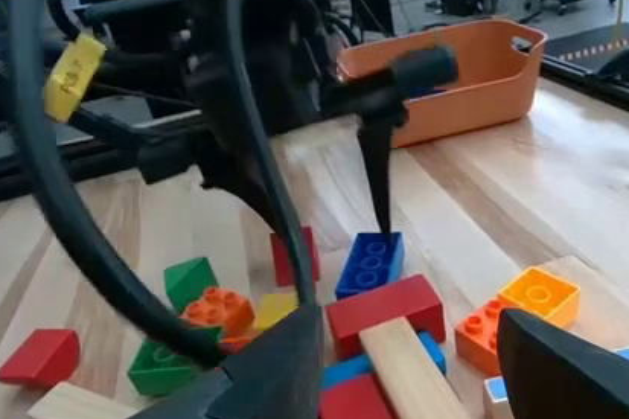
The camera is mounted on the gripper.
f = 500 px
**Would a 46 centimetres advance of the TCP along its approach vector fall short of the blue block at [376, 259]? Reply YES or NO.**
NO

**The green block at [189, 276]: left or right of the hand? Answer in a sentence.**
With the gripper as reference, the green block at [189, 276] sits to the left.

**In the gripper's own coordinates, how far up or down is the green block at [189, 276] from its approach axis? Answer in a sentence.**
The up/down move of the end effector in its own frame that lines it up with the green block at [189, 276] is 8.0 centimetres down.

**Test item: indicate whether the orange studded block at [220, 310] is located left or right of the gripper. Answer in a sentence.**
The orange studded block at [220, 310] lies to the gripper's left.

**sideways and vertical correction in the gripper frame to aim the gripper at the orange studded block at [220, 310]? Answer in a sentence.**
The alignment correction needed for the orange studded block at [220, 310] in the gripper's frame is 10.4 centimetres to the left and 9.1 centimetres down.

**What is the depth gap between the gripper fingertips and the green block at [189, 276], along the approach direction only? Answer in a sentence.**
In the gripper's forward direction, the gap from the tips to the green block at [189, 276] measures 20.3 centimetres.

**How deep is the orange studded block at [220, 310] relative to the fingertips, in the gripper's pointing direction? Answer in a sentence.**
Along the tool axis, the orange studded block at [220, 310] sits beyond the tool tip by 17.7 centimetres.

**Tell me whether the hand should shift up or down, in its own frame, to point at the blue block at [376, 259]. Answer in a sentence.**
To aim directly at the blue block at [376, 259], the end effector must shift, in its own frame, down.

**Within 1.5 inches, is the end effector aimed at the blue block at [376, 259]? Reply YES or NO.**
NO

